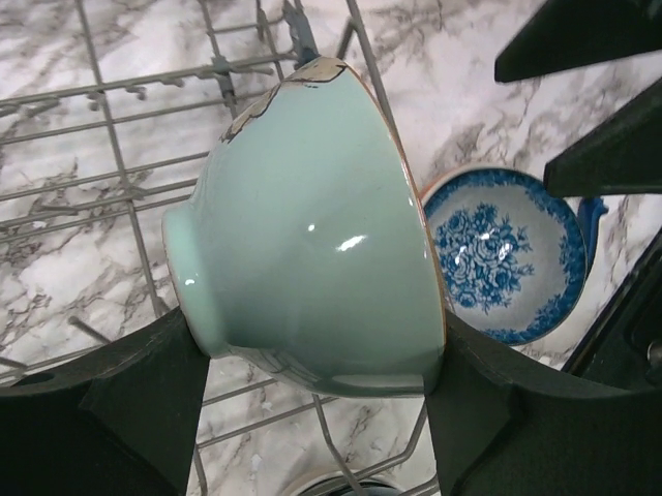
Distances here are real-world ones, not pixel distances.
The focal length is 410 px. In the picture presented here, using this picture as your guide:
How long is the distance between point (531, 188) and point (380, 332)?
229mm

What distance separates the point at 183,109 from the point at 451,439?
33.2 cm

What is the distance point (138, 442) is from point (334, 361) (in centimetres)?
4.8

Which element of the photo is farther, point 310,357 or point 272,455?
point 272,455

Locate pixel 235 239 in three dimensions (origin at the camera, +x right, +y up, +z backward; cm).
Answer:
(-2.5, 0.3, -10.2)

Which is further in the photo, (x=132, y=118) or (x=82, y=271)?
(x=132, y=118)

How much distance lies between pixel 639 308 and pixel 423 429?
0.248 metres

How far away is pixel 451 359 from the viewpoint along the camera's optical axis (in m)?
0.101

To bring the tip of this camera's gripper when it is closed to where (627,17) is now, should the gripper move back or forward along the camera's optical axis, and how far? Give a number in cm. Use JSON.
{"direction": "forward", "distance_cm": 2.3}

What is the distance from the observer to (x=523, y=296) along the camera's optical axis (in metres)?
0.299

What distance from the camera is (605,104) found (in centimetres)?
42.9

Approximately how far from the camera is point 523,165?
0.397 meters

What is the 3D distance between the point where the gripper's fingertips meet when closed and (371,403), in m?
0.214

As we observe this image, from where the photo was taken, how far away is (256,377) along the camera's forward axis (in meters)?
0.318

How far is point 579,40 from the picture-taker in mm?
180

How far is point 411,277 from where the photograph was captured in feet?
0.305

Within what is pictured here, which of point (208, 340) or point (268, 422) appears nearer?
point (208, 340)

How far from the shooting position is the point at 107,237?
0.315 metres

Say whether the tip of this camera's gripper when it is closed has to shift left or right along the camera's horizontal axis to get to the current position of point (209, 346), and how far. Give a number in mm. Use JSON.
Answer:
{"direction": "left", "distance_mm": 29}

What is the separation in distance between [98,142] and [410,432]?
1.141 ft

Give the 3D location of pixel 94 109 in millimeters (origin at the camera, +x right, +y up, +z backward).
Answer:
(-196, 118, -328)

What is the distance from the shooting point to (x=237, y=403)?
313mm

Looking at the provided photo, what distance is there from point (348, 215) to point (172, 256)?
5.3 centimetres

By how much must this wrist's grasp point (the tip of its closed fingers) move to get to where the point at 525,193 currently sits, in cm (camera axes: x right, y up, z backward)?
(14.1, 6.0, -13.4)

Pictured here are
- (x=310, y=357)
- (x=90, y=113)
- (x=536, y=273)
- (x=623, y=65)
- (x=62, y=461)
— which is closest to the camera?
(x=62, y=461)

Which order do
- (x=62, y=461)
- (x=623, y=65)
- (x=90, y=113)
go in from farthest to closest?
(x=623, y=65) → (x=90, y=113) → (x=62, y=461)

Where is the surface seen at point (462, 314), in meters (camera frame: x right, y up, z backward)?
(0.094, -0.045, -0.296)
